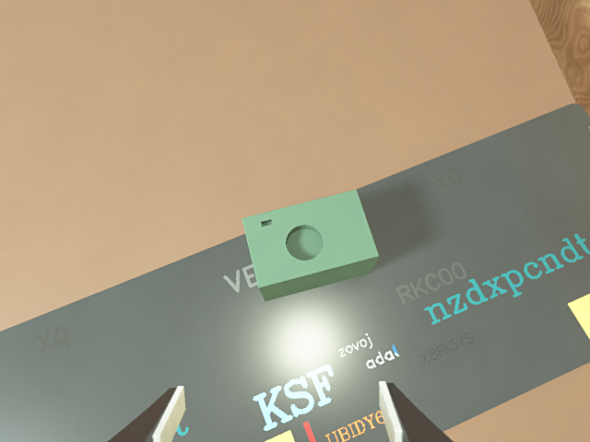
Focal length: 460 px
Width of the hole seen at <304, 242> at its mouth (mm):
27mm
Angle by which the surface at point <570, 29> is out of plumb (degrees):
0°
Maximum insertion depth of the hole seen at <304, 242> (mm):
10mm
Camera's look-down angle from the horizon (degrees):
70°
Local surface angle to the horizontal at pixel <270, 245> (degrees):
0°
